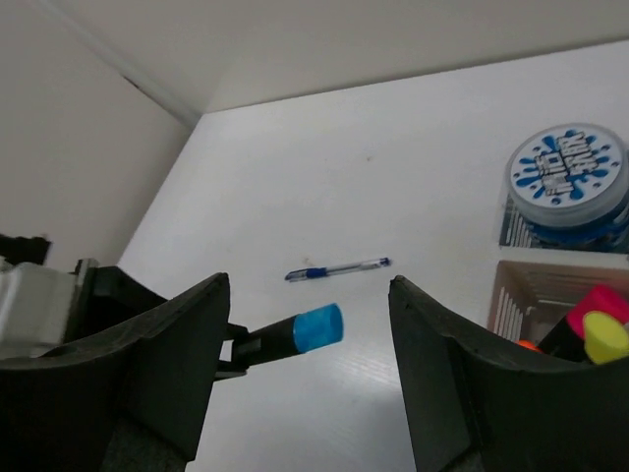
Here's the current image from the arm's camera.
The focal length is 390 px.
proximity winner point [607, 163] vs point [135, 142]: Point [607, 163]
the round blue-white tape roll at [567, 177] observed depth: 225 mm
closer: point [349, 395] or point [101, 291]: Point [101, 291]
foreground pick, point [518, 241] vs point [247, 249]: Point [518, 241]
